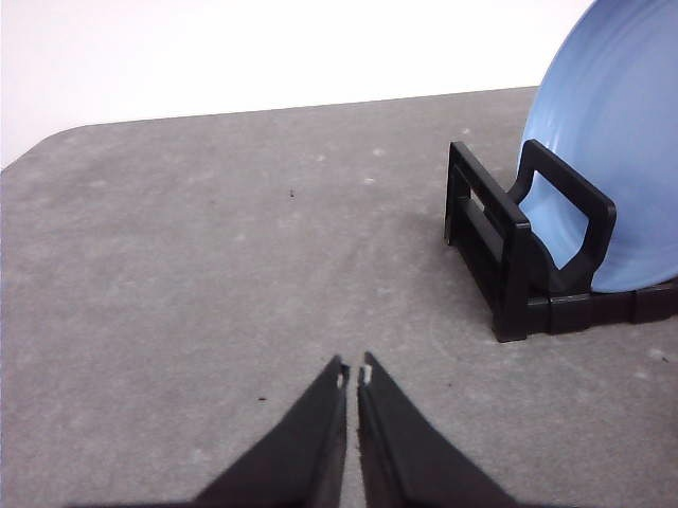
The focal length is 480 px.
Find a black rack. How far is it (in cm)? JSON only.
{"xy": [533, 296], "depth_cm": 27.9}
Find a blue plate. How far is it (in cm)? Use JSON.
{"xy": [604, 111], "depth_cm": 33.4}
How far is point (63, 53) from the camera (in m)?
0.63
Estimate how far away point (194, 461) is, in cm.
22.9
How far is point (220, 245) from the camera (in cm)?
39.2
